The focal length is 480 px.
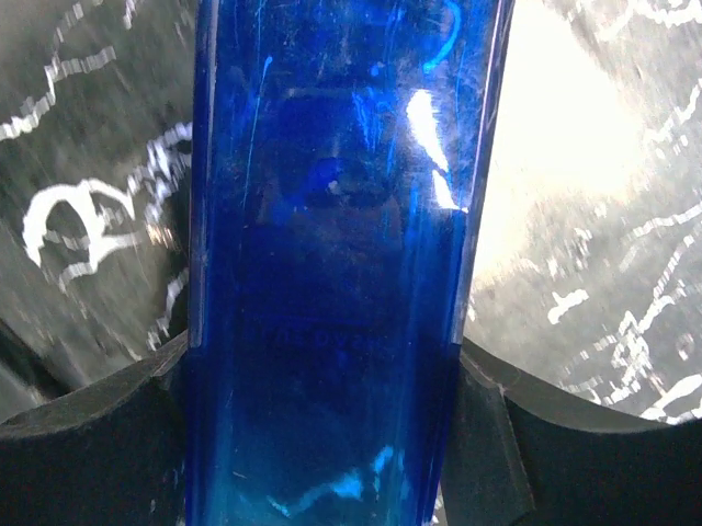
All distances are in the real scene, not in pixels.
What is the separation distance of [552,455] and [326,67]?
83 millimetres

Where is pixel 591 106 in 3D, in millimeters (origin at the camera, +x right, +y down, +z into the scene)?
(79, -52, 161)

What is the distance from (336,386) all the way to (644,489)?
0.068m

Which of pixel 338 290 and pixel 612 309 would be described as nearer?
pixel 338 290

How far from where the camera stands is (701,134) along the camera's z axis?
0.557 ft

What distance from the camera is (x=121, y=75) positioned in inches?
5.39

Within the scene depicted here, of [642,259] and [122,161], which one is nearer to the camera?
[122,161]

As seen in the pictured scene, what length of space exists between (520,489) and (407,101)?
77 millimetres

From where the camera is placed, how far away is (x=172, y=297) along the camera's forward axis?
156mm

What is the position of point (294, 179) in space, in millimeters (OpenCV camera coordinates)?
(-12, -18, 103)

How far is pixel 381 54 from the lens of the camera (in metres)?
0.102

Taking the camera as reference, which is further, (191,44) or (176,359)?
(191,44)

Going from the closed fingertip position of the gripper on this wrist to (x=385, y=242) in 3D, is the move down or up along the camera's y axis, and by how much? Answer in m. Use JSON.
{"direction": "up", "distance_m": 0.025}

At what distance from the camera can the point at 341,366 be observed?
0.108m

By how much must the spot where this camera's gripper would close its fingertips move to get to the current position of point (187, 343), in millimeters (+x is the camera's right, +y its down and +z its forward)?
(-31, -1, -33)

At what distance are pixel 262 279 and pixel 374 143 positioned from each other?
39 mm

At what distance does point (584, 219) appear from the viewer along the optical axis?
0.172 metres

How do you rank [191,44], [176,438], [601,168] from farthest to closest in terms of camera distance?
1. [601,168]
2. [191,44]
3. [176,438]

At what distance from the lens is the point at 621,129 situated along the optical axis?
6.49 inches

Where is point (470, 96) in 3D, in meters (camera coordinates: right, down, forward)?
(0.026, -0.037, 0.108)

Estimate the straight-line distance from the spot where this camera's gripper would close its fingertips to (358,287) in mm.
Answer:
46

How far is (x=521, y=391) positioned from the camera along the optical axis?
8.6 centimetres

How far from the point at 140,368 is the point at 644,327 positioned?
181mm

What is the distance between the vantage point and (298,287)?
4.14 inches

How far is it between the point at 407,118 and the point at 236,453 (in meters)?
0.086

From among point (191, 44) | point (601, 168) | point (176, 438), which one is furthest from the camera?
point (601, 168)

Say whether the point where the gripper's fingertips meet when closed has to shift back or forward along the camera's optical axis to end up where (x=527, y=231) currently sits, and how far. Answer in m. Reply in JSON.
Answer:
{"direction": "forward", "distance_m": 0.021}
